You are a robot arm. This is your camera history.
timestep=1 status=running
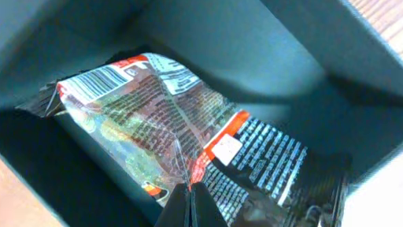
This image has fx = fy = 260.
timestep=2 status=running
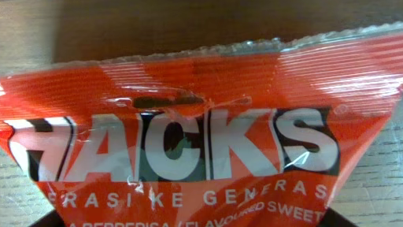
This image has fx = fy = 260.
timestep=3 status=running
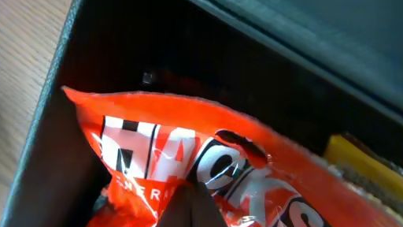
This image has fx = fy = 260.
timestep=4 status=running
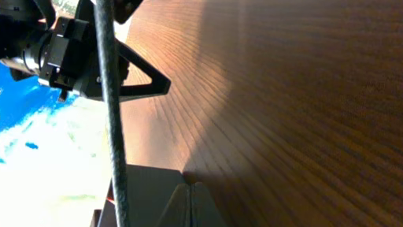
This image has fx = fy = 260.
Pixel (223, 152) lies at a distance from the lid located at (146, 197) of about 87 mm.
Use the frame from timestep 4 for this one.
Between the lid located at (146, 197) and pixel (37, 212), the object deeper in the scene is pixel (37, 212).
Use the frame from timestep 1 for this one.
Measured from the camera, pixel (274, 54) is 209 mm away.
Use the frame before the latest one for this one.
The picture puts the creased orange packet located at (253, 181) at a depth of 99 mm.
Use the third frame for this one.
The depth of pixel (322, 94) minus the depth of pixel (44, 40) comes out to -25 mm.
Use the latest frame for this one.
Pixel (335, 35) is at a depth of 153 mm.
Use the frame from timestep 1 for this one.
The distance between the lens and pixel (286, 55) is 209 mm.
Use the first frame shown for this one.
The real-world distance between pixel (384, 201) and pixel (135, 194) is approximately 208 mm.
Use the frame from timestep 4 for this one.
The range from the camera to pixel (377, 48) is 130 mm.
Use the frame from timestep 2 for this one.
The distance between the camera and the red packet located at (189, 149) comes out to 70 mm.
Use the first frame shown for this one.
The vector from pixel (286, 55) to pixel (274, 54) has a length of 9 mm.
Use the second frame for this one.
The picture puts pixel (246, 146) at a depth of 71 mm.
